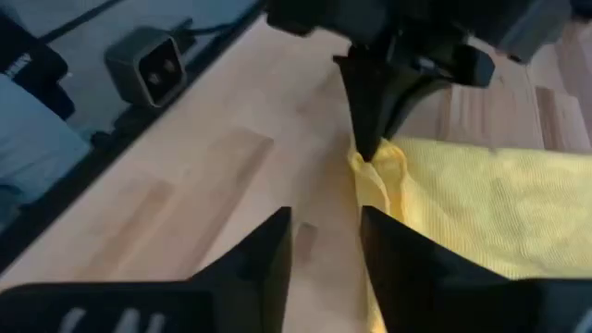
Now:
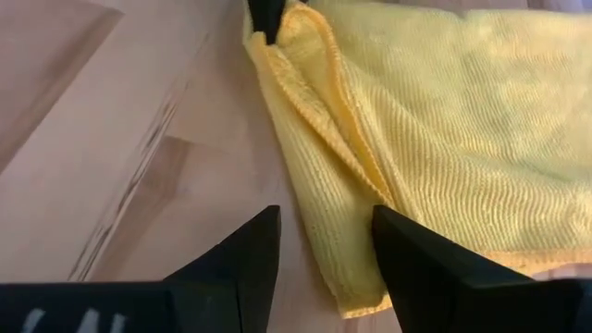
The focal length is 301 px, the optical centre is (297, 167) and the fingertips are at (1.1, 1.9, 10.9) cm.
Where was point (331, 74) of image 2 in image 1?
[398, 186]
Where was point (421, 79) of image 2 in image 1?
[460, 193]
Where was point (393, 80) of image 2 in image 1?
[441, 192]
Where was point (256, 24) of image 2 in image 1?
[359, 148]
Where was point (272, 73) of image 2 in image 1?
[365, 178]
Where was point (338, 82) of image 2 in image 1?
[402, 191]
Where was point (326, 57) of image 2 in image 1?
[399, 175]
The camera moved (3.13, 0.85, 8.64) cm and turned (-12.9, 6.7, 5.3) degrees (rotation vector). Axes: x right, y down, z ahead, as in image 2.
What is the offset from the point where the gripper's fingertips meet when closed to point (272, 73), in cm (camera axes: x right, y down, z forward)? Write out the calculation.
In image 1: (365, 178)
Lens distortion: small
Without the rotation = (365, 178) rotated by (12.9, -6.7, -5.3) degrees = (327, 105)
Disparity in x = 327 − 272 = 55 px
Pixels from centre = 327 − 297 = 30 px
Depth = (focal length × move right − pixels from centre × move ahead) / disparity = (301 × 3.13 − 30 × 8.64) / 55 = (942.13 − 259.2) / 55 = 682.93 / 55 = 12.4 cm
Right of the camera = (x − centre x) × depth / focal length = (272 − 297) × 12.4 / 301 = -1.0 cm
Down from the camera = (y − centre y) × depth / focal length = (73 − 167) × 12.4 / 301 = -3.9 cm
Offset = (right, down, depth) − fingertips = (-1.0, -3.9, 12.4) − (1.1, 1.9, 10.9) = (-2.1, -5.8, 1.5) cm
Between the fingers? no
